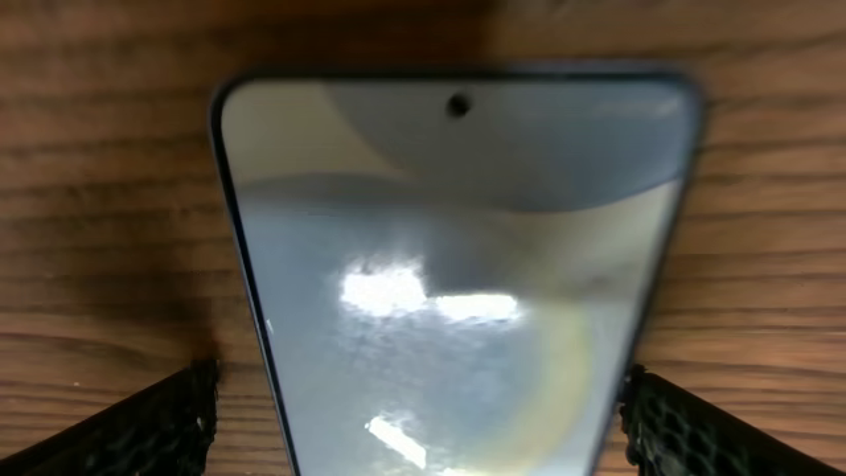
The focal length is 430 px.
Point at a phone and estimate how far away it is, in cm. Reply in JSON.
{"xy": [454, 197], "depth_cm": 7.2}
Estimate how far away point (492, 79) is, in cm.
6.3
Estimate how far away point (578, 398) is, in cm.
9.6
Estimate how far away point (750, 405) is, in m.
0.110
